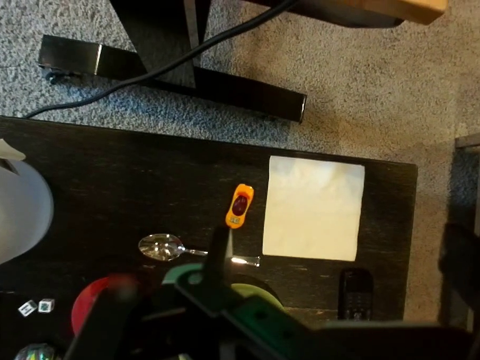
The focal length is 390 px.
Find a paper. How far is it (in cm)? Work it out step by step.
Pixel: (314, 195)
Edges: (309, 257), (317, 161)
Span in the image = √((317 − 309)² + (257 − 161)²) = 96 px
True span ≈ 16.6 cm
Distance = focal length × true span ÷ span in the image = 390 × 16.6 ÷ 96 = 67.4 cm
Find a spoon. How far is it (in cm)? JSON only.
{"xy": [161, 247], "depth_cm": 62.1}
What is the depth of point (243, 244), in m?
0.648
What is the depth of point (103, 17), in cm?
100.8
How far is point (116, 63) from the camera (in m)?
0.934
